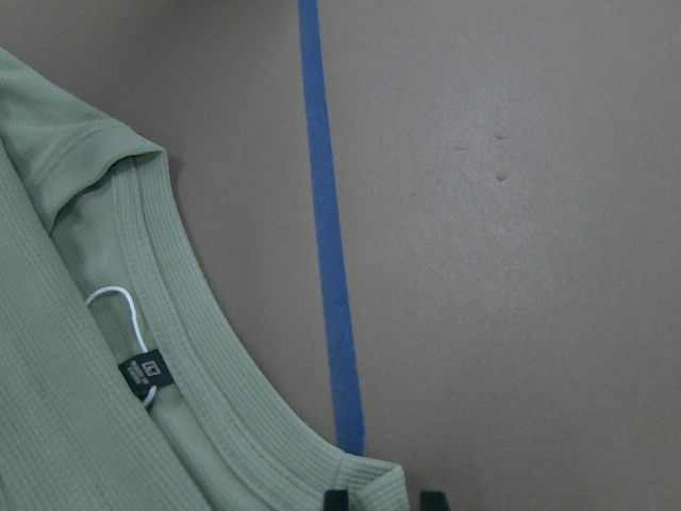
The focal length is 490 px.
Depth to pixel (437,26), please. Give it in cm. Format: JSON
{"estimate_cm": 24.4}
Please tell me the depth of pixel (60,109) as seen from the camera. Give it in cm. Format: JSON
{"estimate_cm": 23.4}
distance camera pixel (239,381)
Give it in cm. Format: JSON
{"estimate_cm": 17.6}
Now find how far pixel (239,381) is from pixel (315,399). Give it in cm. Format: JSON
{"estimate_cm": 2.8}
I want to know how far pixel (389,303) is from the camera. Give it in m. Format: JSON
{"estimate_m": 0.187}
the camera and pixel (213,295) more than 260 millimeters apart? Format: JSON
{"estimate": false}
